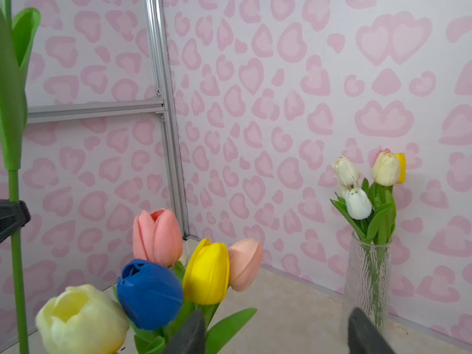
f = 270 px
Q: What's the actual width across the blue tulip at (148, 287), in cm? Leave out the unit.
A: 4.1
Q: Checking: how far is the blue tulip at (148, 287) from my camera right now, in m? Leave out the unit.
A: 0.150
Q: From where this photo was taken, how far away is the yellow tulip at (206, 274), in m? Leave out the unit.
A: 0.197
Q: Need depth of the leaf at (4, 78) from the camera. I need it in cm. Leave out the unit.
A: 15.8
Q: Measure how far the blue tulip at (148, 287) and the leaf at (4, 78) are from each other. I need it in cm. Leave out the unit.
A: 14.5
